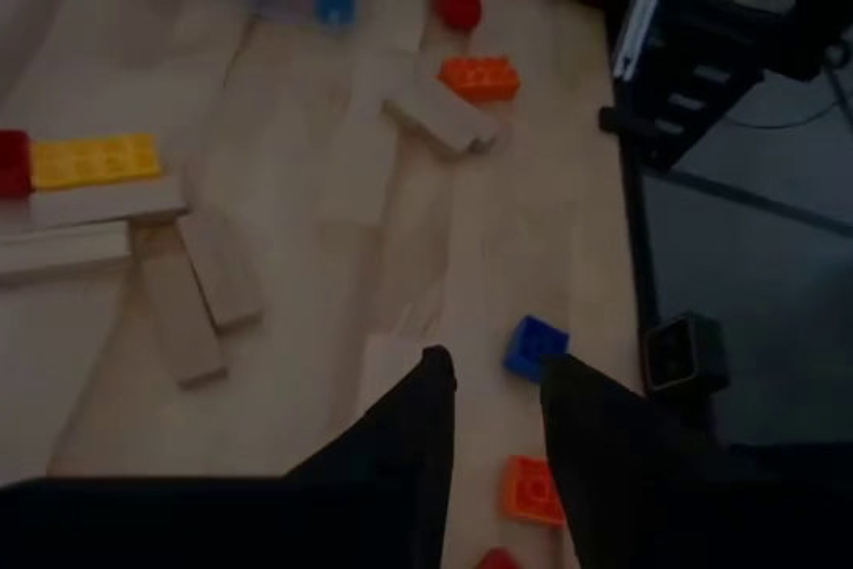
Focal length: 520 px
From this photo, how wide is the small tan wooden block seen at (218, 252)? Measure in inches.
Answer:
Roughly 1 inch
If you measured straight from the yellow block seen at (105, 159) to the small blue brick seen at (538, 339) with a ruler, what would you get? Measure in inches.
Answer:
Roughly 11 inches
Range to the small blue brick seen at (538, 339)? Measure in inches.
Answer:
Roughly 13 inches
